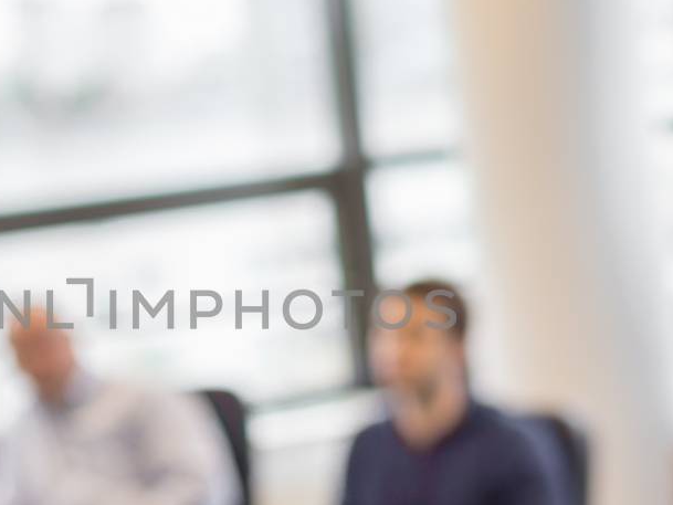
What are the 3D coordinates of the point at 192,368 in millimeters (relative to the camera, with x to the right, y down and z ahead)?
(-507, 409, 5690)

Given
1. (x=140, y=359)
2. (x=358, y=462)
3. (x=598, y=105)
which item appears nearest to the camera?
(x=358, y=462)

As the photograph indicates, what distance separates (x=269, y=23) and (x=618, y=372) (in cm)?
195

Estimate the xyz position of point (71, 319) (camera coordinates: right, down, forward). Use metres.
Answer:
(-0.74, 0.19, 4.48)

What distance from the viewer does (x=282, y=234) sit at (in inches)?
228

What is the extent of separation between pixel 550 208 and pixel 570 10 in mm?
546

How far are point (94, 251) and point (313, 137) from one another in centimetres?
94

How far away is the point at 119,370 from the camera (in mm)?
5316

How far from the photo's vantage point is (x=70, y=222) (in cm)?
539

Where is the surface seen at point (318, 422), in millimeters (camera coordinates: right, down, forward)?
(-64, 611, 5812)

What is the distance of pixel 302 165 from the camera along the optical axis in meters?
5.82

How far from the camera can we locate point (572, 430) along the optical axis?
3445mm

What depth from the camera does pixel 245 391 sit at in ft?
18.9

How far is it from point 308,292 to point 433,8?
1189 mm

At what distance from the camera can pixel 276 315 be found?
18.9ft

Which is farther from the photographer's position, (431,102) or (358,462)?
(431,102)

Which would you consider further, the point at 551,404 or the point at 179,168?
the point at 179,168

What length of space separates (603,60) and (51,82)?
1.91 m

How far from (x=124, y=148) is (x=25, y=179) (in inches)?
14.7

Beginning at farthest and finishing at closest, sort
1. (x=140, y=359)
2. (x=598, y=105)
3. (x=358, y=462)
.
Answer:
1. (x=140, y=359)
2. (x=598, y=105)
3. (x=358, y=462)

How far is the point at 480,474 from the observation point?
3408 millimetres

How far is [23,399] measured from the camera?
433cm
